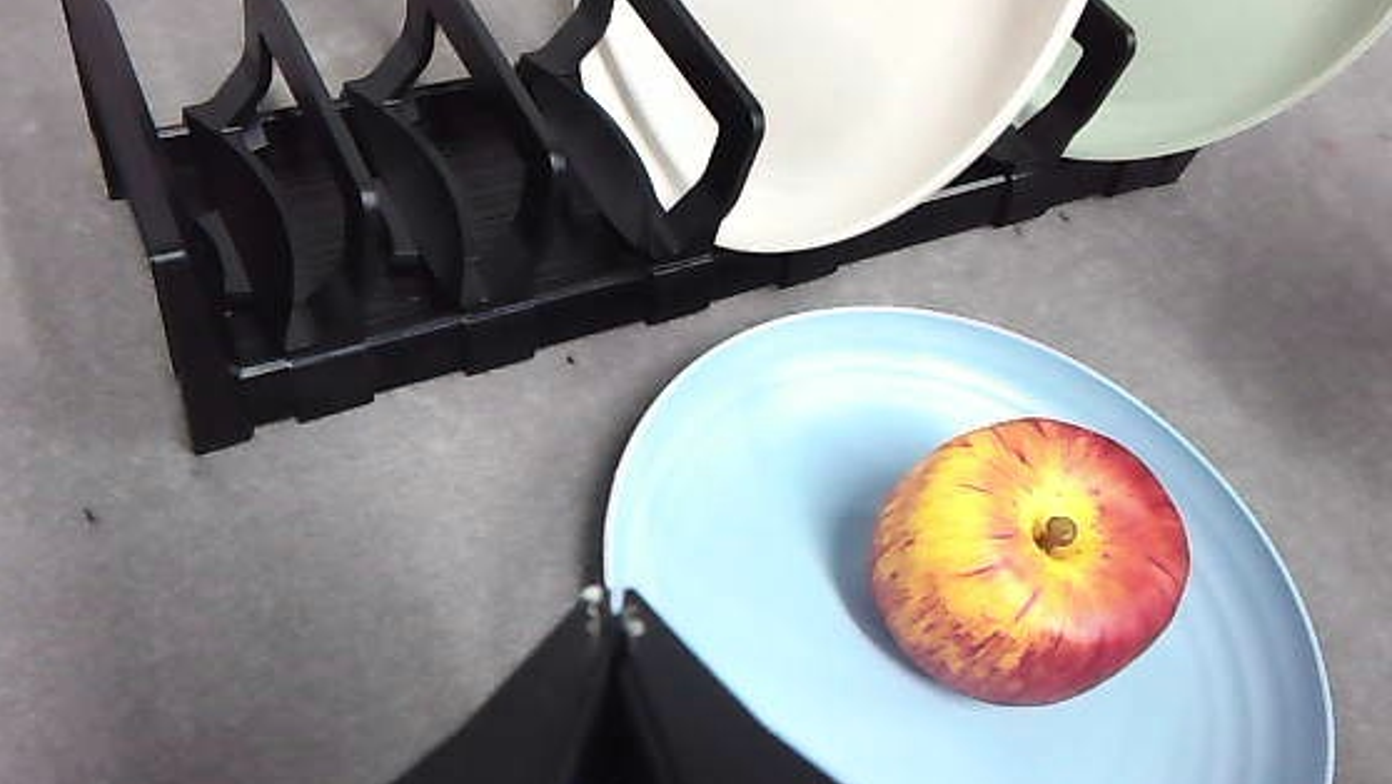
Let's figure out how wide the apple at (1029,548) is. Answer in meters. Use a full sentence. The width of the apple at (1029,548) is 0.076 m.
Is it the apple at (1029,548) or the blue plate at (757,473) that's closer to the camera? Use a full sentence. For the apple at (1029,548) versus the blue plate at (757,473), closer to the camera is the apple.
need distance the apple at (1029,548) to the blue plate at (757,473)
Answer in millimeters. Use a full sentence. The direct distance between the apple at (1029,548) and the blue plate at (757,473) works out to 90 mm.
